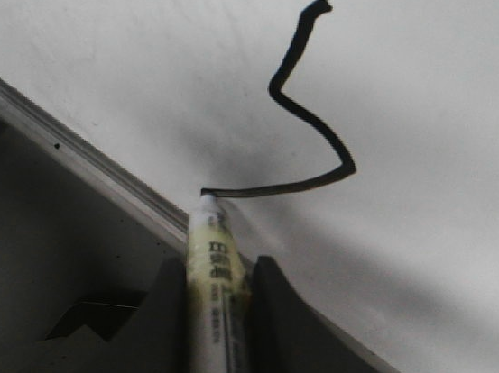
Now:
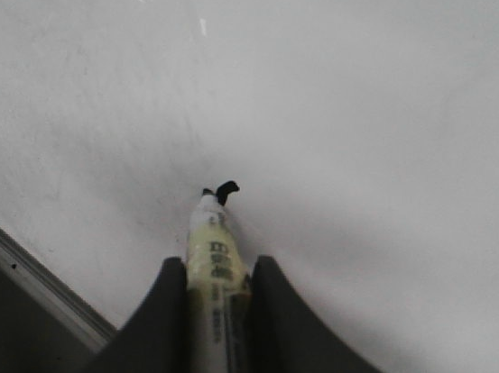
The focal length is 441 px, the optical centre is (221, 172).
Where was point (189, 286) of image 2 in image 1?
on the gripper
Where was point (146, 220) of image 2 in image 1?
[205, 73]
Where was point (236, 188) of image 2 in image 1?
[328, 9]
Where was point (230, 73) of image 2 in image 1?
out of view
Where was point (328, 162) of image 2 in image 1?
out of view
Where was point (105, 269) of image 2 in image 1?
[159, 141]
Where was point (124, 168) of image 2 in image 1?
[173, 4]
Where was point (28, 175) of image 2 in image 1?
[57, 33]
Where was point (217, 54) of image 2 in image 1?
out of view
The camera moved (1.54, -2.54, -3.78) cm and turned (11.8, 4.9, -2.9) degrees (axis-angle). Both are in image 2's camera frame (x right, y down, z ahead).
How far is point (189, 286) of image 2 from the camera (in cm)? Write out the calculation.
Same point in image 1: it moves with the camera, so can't triangulate
Depth by eye ~ 9.9 cm
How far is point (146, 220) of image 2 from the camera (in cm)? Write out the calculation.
Same point in image 1: (205, 73)
Lens distortion: small
Corrected for the turn = (205, 73) rotated by (-11.8, -4.9, 2.9) degrees = (170, 164)
Parallax in y = 164 - 220 = -56 px
Pixels from centre = 164 - 172 = -8 px
Depth = (focal length * move down - pixels from centre * move ahead) / parallax = (441 * (-2.54) - (-8) * (-3.78)) / (-56) = (-1120.14 - 30.24) / (-56) = -1150.38 / (-56) = 20.5 cm
